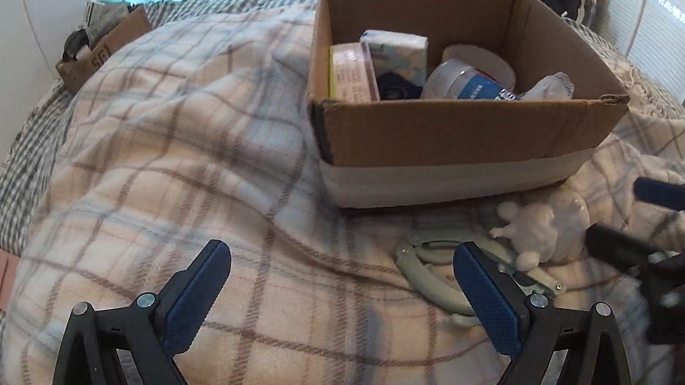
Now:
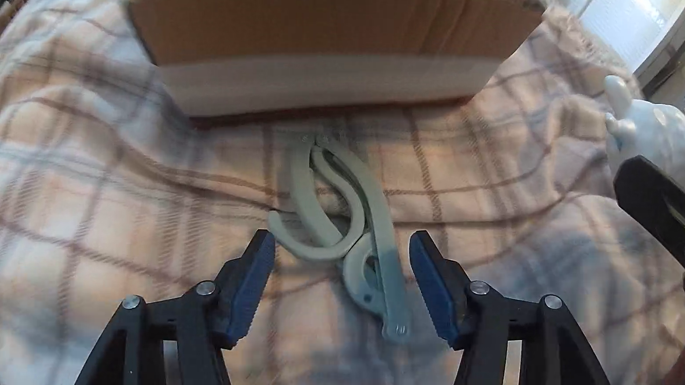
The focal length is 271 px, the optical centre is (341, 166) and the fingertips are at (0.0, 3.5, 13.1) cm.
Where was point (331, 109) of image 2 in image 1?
[466, 200]
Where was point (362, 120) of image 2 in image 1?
[488, 208]
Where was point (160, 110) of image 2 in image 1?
[313, 200]
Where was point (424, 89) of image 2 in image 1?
[539, 179]
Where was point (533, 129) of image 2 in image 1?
[615, 200]
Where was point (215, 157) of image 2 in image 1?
[369, 247]
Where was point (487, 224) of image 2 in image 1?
[582, 288]
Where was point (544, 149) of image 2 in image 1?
[624, 219]
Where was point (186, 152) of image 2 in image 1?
[341, 240]
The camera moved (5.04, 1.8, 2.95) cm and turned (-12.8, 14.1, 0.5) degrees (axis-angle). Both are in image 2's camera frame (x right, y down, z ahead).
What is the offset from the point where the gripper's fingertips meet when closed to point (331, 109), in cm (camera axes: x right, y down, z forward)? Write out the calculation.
In image 1: (466, 200)
Lens distortion: too large to triangulate
Depth ≈ 17.0 cm
Right of the camera = (x − centre x) × depth / focal length = (331 − 341) × 17.0 / 271 = -0.6 cm
Down from the camera = (y − centre y) × depth / focal length = (109 − 166) × 17.0 / 271 = -3.6 cm
Offset = (right, down, depth) − fingertips = (-0.6, -3.6, 17.0) − (0.0, 3.5, 13.1) = (-0.6, -7.1, 3.9) cm
Between the fingers? no
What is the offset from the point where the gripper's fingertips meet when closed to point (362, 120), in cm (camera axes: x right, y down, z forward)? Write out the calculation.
In image 1: (488, 208)
Lens distortion: too large to triangulate
Depth ≈ 17.6 cm
Right of the camera = (x − centre x) × depth / focal length = (362 − 341) × 17.6 / 271 = 1.4 cm
Down from the camera = (y − centre y) × depth / focal length = (120 − 166) × 17.6 / 271 = -3.0 cm
Offset = (right, down, depth) − fingertips = (1.4, -3.0, 17.6) − (0.0, 3.5, 13.1) = (1.4, -6.5, 4.5) cm
Between the fingers? no
